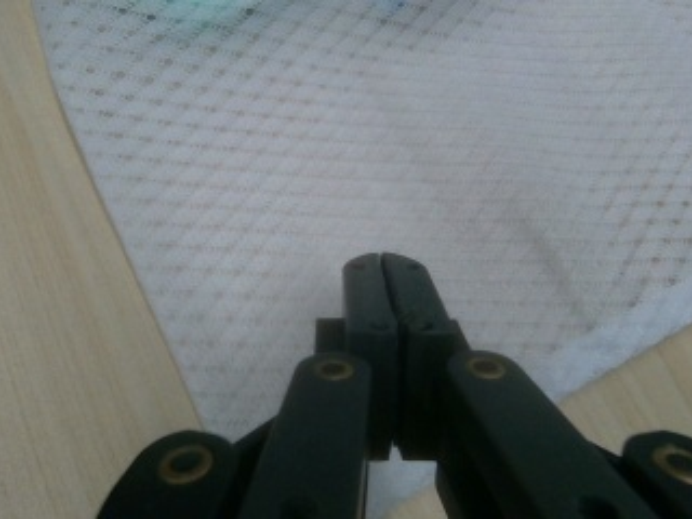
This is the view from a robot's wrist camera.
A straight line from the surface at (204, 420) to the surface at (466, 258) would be 8 cm long.
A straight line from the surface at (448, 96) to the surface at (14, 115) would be 13 cm long.
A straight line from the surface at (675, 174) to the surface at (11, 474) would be 20 cm long.
